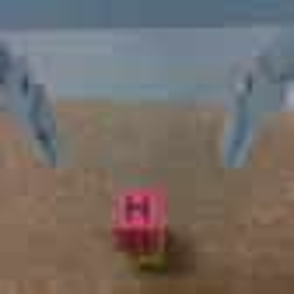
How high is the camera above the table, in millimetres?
295 mm

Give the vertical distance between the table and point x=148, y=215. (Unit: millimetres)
68 mm

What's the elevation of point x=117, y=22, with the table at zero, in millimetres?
85 mm

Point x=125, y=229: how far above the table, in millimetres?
67 mm

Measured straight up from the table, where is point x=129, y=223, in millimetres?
68 mm

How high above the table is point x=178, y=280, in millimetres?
0 mm

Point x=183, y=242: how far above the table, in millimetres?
0 mm

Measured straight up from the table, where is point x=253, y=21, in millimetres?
88 mm

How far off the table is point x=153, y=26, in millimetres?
82 mm

